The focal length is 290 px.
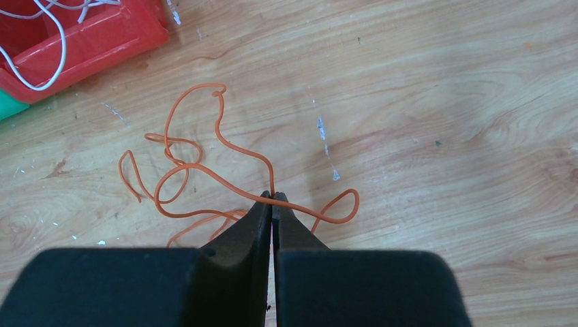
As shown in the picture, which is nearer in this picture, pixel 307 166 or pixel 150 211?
pixel 307 166

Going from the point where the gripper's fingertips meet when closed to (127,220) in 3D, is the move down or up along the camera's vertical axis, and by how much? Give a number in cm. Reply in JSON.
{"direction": "down", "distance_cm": 2.5}

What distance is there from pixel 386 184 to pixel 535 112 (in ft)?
0.30

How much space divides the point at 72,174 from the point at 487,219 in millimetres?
299

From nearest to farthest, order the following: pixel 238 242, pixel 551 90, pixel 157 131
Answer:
pixel 238 242 < pixel 551 90 < pixel 157 131

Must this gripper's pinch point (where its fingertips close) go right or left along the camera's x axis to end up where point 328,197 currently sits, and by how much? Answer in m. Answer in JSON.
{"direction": "right", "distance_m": 0.034}

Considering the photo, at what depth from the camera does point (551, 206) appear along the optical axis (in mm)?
165

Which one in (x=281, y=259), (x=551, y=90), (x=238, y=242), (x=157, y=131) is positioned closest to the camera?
(x=281, y=259)

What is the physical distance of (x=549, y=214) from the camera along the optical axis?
0.17 meters

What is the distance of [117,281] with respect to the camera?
0.03 meters

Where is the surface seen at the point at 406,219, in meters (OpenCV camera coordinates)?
(0.075, 0.035, 0.181)

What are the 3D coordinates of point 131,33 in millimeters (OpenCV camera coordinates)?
(-96, -81, 181)

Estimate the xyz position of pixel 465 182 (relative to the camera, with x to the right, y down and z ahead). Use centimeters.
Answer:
(10.7, 1.2, 17.4)

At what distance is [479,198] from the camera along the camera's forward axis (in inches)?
6.80

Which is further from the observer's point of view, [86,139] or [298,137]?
[86,139]

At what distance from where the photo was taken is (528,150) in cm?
16.7

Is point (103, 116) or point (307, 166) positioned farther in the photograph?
point (103, 116)

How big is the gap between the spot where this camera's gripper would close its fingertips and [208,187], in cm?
7.8

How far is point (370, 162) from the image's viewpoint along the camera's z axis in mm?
186

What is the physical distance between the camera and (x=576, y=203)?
163 millimetres

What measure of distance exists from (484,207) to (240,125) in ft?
0.53

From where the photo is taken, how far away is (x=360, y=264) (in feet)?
0.11

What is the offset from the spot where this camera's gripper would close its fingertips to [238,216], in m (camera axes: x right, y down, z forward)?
(-0.028, 0.019, 0.056)

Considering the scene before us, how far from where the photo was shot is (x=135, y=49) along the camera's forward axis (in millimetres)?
189

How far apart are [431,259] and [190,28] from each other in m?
0.23

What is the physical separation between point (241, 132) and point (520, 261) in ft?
0.62

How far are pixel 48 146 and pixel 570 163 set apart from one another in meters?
0.36
